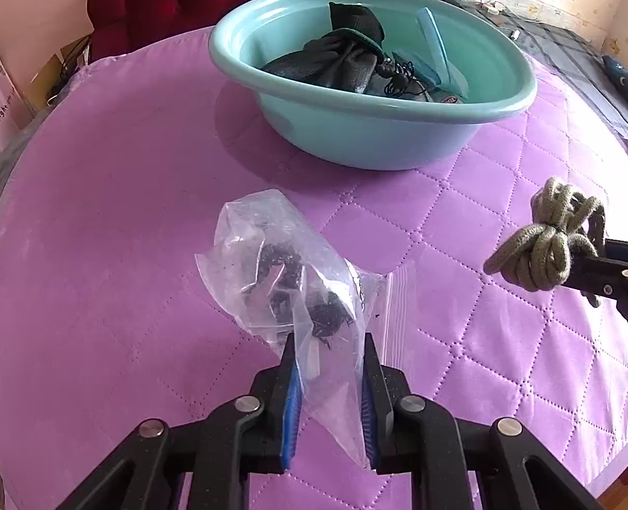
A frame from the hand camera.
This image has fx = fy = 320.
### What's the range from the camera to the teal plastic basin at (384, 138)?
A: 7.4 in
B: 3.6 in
A

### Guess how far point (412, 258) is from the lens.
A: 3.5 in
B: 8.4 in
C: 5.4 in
B

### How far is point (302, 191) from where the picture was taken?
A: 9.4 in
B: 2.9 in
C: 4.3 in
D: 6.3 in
A

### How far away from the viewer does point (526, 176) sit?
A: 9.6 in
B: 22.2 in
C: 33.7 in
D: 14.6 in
A

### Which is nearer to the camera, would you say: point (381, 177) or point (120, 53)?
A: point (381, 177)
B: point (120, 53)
A

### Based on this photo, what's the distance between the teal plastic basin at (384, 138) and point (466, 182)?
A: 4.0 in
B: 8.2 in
A

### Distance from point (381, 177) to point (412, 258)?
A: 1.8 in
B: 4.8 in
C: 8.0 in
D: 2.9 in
D

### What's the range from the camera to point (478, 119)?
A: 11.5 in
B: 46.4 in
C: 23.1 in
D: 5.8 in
D

